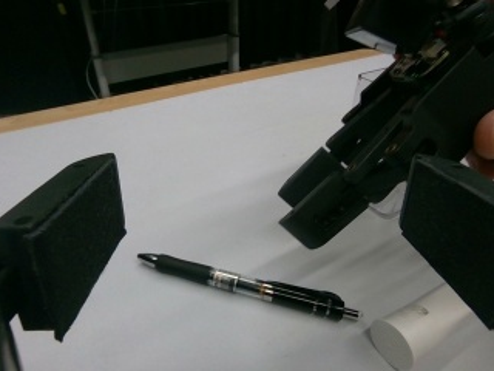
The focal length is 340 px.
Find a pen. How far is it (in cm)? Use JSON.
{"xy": [320, 303], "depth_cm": 20.5}
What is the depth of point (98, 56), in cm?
161.6
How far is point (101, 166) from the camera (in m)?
0.087
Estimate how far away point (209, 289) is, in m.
0.223
